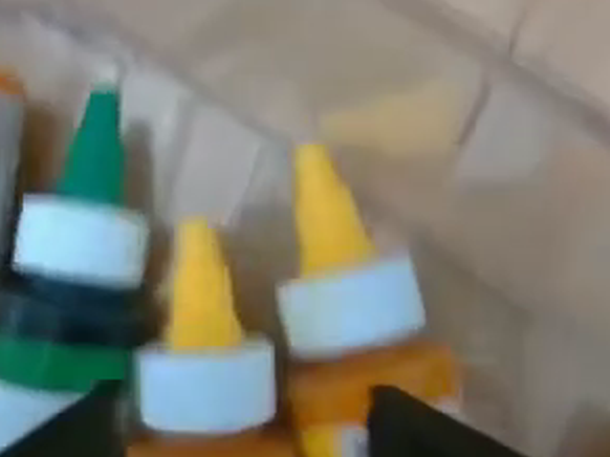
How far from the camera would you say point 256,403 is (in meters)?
0.13

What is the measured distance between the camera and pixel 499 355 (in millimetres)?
163

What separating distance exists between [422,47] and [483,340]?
0.07 m

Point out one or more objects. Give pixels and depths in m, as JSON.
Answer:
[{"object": "yellow cap", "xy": [206, 414], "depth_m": 0.123}]

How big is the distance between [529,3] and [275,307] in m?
0.09

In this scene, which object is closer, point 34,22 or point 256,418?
point 256,418

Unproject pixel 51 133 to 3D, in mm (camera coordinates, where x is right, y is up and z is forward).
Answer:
(-61, 23, 159)

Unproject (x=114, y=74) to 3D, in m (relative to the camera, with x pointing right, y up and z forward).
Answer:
(-0.046, 0.037, 0.161)

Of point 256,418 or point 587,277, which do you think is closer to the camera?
point 256,418

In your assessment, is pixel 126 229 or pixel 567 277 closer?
pixel 126 229

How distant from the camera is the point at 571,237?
0.542 ft

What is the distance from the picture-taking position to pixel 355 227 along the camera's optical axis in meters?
0.14

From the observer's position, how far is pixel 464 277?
0.16m

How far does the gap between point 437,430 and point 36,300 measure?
7.6cm

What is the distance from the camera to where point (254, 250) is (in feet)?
0.53

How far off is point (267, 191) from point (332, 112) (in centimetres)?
2.3

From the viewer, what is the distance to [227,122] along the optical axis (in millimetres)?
162

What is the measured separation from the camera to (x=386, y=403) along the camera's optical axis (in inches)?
3.96
